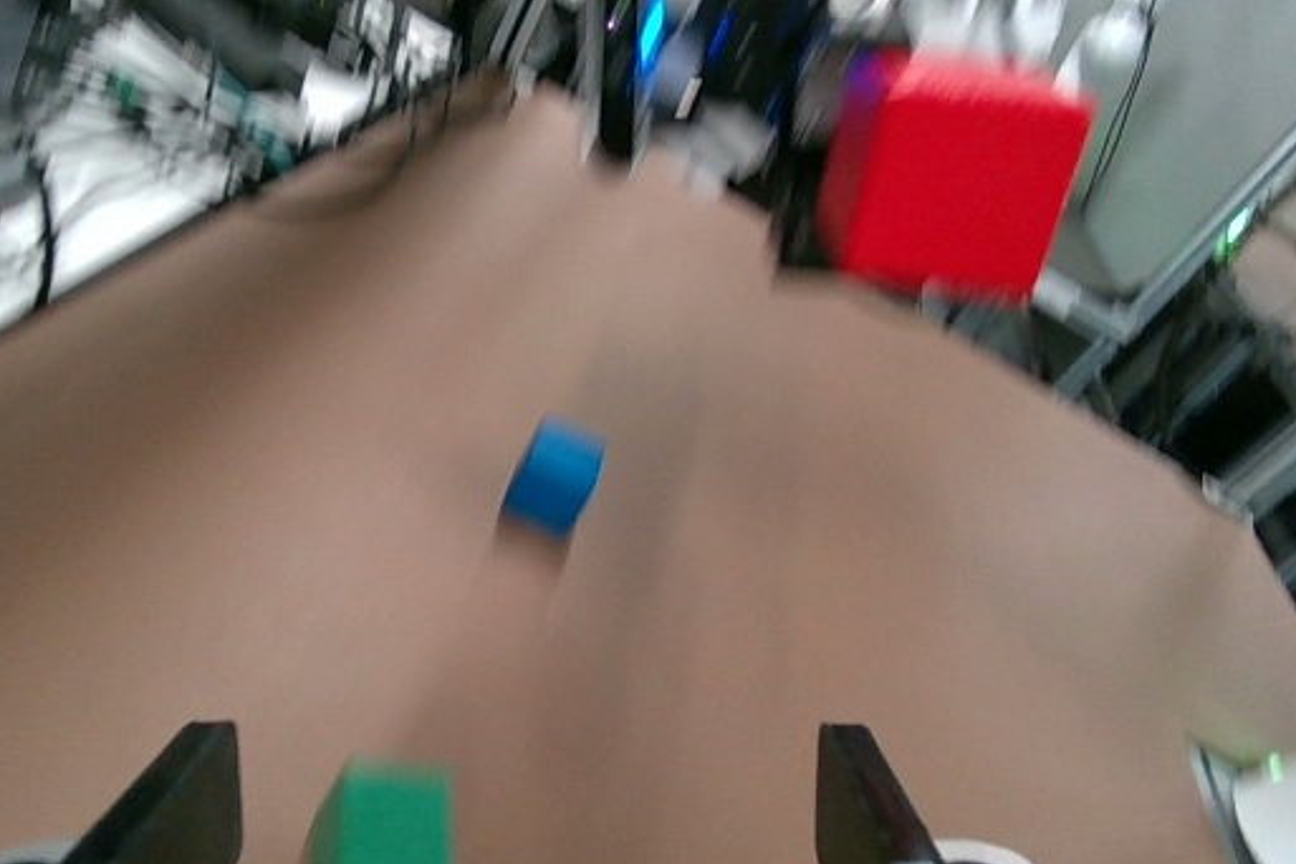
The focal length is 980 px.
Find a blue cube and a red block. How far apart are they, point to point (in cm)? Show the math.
Blue cube: pixel (554, 481), depth ≈ 64.7 cm
Red block: pixel (953, 170), depth ≈ 27.5 cm
Gap across the image ≈ 18.0 cm
Depth gap = 64.7 − 27.5 = 37.2 cm
Distance = √(gap across the image² + depth gap²) = √(18.0² + 37.2²) = 41.3 cm
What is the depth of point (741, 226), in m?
1.302
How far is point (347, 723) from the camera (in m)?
0.498
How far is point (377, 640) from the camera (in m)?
0.545
